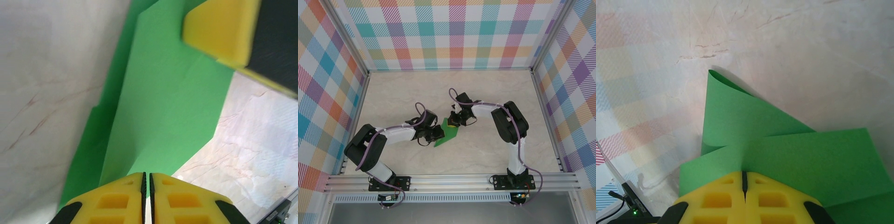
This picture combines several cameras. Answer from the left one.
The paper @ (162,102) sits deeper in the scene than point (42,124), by 26 millimeters.
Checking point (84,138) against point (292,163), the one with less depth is point (84,138).
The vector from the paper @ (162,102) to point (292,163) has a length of 388 millimeters.
